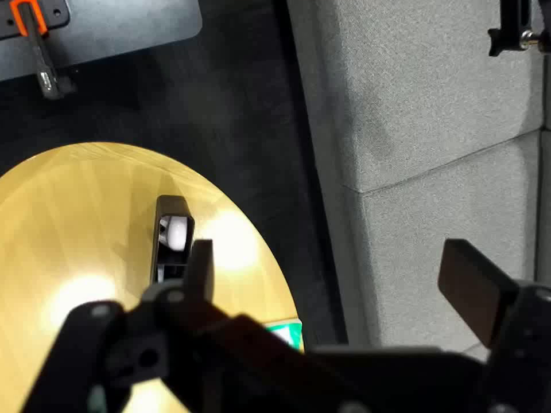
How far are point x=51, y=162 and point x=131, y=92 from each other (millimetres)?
About 507 millimetres apart.
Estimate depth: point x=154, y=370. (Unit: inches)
That's 4.4 inches.
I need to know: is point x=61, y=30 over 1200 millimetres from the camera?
No
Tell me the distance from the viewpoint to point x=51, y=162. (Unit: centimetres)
The depth is 70.8 centimetres.
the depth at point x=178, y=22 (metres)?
Looks like 0.645 metres.
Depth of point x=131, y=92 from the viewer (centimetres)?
About 115.3 centimetres from the camera.
